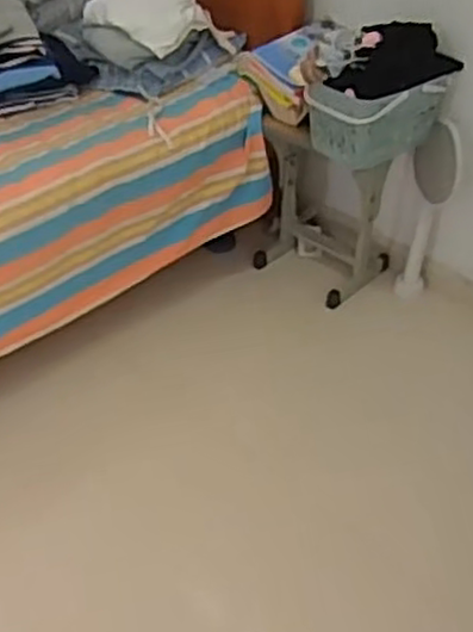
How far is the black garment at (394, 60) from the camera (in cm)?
186.7
